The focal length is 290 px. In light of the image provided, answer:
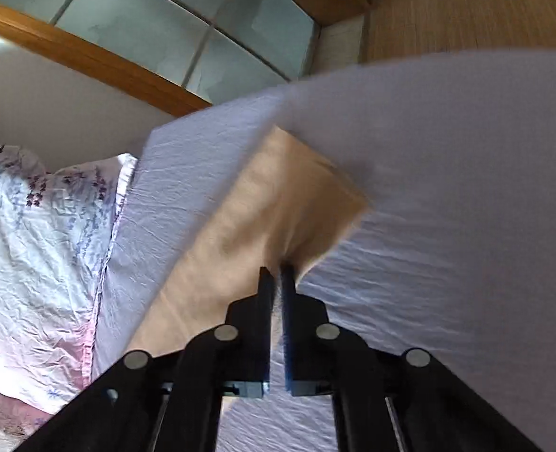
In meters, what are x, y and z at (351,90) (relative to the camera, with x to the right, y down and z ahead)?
(0.048, -0.087, 0.173)

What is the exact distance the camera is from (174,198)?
297mm

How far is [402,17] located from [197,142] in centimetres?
122.8

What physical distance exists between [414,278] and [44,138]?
1.940 feet

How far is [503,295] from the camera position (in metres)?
0.090

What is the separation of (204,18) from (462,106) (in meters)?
1.040

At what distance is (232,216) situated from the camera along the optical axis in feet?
0.694

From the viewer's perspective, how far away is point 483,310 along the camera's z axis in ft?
0.309

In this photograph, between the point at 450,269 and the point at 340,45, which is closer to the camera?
the point at 450,269

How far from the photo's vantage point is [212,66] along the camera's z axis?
2.819 ft

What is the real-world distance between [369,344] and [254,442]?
4.12 inches

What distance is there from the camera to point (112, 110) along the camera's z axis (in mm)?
489

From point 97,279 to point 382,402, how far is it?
42.5 centimetres

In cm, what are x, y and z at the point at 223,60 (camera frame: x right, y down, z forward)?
(-19.1, -56.7, 88.6)

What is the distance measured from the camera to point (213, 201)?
9.56 inches

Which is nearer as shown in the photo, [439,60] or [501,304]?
[501,304]

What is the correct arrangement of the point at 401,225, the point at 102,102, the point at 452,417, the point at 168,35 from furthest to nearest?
the point at 168,35 > the point at 102,102 > the point at 401,225 > the point at 452,417

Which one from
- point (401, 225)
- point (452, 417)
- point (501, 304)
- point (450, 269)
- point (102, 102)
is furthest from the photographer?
point (102, 102)

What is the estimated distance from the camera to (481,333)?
0.301ft

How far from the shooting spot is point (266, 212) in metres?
0.187

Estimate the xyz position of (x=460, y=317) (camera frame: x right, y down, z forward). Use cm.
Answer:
(7.6, 3.9, 10.0)

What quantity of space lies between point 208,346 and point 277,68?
1.251 m

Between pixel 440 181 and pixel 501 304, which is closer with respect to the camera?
pixel 501 304
